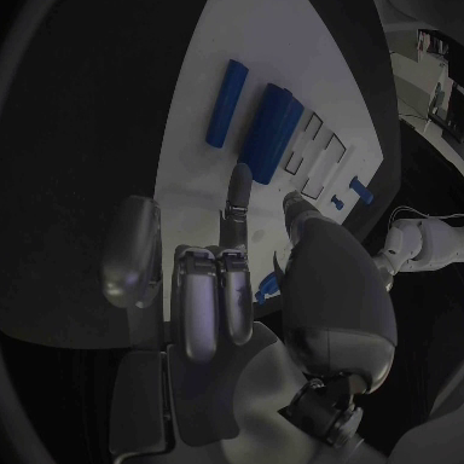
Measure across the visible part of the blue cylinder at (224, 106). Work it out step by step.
Real size ≈ 5.1 cm
Edges: (212, 146), (239, 63)
Apparent size = √((239 - 212)² + (146 - 63)²) = 87 px
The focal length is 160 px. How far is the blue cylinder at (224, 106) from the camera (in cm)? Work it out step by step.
Depth = focal length × real size / apparent size = 160 × 5.1 / 87 = 9.4 cm
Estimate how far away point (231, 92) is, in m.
0.093
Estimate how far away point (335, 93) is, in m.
0.141
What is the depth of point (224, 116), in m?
0.101
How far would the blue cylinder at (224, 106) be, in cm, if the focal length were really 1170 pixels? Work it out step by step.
Depth = focal length × real size / apparent size = 1170 × 5.1 / 87 = 68.6 cm
